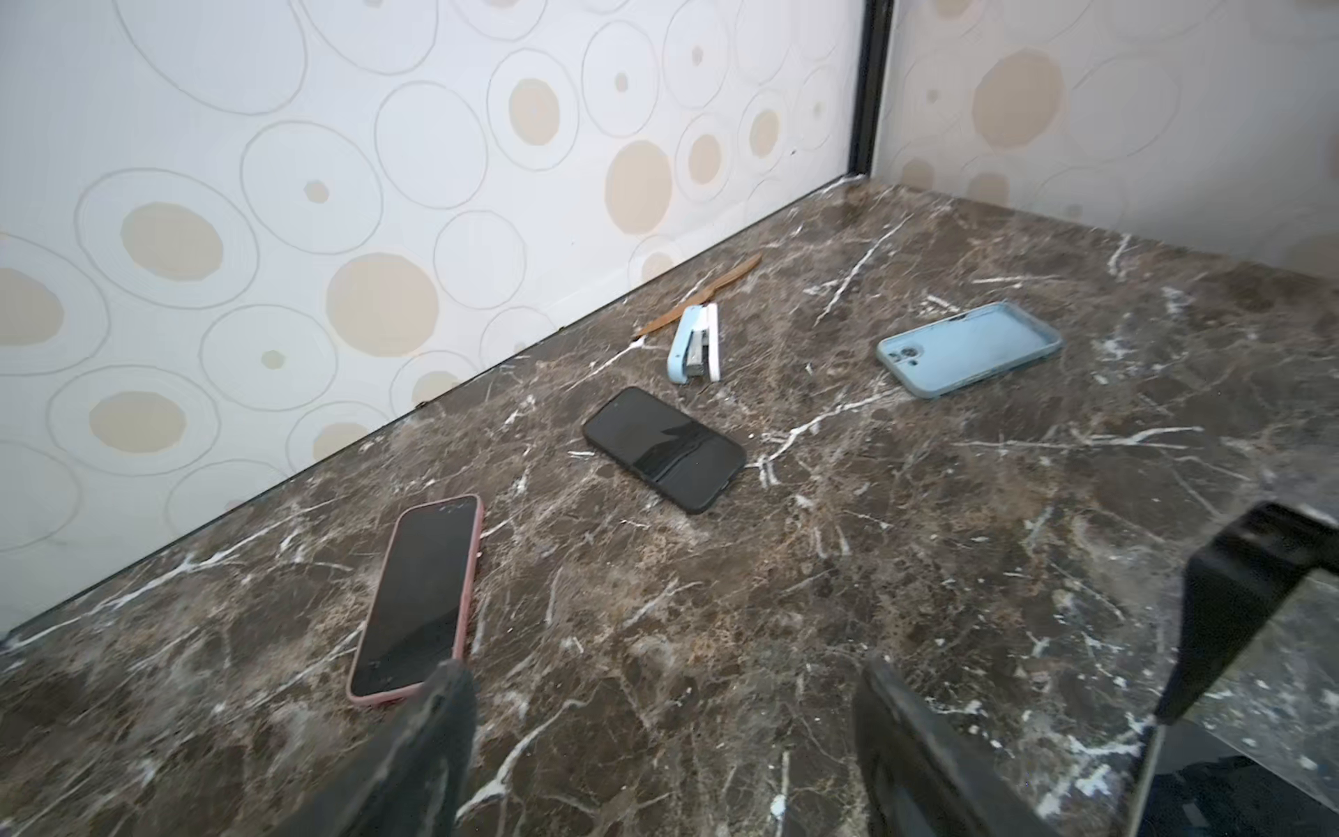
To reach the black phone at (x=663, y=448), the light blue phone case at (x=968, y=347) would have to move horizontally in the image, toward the left.
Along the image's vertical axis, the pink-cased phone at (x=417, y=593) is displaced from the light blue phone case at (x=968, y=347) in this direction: down.
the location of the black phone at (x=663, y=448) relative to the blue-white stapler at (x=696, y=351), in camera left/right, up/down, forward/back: 0.033 m to the left, 0.089 m down and 0.064 m back
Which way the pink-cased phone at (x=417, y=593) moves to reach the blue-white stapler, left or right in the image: right.
